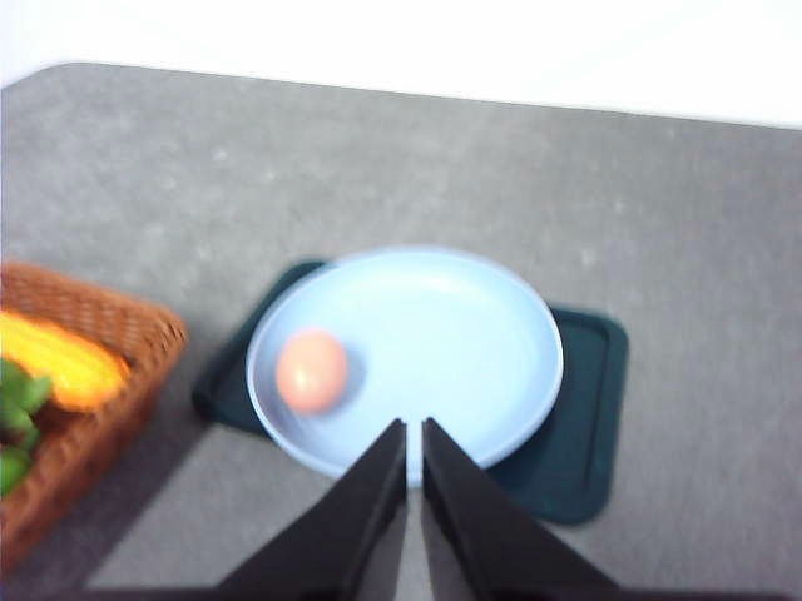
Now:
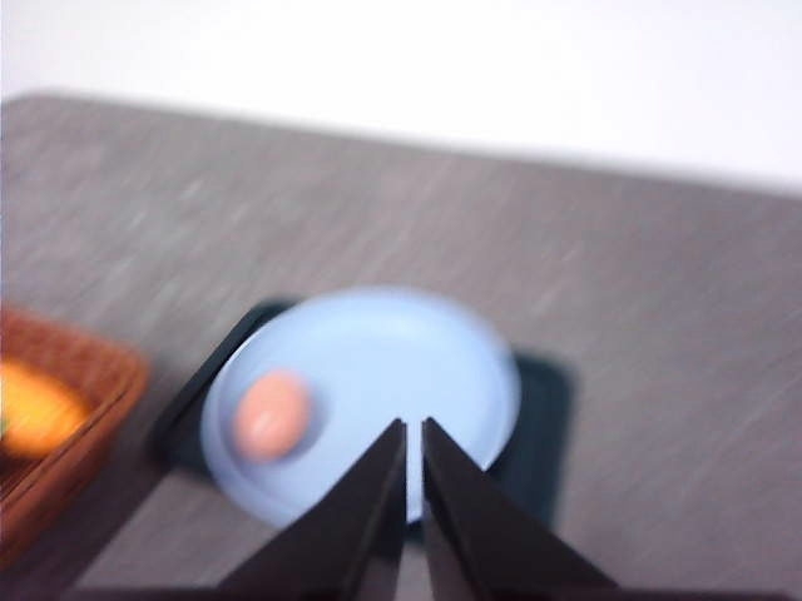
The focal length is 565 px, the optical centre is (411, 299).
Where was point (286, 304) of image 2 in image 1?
[319, 265]
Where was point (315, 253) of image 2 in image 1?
[349, 212]
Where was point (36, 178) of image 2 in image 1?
[68, 147]
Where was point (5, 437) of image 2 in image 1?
[47, 398]
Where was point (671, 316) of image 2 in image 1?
[729, 266]
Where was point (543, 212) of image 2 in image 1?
[586, 163]
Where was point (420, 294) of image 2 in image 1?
[459, 251]
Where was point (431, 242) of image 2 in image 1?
[469, 197]
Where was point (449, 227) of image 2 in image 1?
[487, 181]
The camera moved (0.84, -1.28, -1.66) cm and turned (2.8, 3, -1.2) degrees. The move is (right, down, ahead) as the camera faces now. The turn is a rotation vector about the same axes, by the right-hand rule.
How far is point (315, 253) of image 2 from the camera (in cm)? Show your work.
In image 1: (349, 212)
Lens distortion: small
Without the rotation = (349, 212) rotated by (-2.8, -3, 1.2) degrees = (321, 238)
Shift in y = 238 − 253 = -15 px
Pixels from centre = 238 − 299 = -61 px
Depth = (focal length × move down − pixels from centre × move ahead) / shift = (565 × (-1.28) − (-61) × (-1.66)) / (-15) = (-723.2 − 101.26) / (-15) = -824.46 / (-15) = 55.0 cm
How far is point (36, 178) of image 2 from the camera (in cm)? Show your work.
In image 1: (68, 147)
Lens distortion: small
Without the rotation = (68, 147) rotated by (-2.8, -3, 1.2) degrees = (34, 164)
Shift in y = 164 − 178 = -14 px
Pixels from centre = 164 − 299 = -135 px
Depth = (focal length × move down − pixels from centre × move ahead) / shift = (565 × (-1.28) − (-135) × (-1.66)) / (-14) = (-723.2 − 224.1) / (-14) = -947.3 / (-14) = 67.7 cm
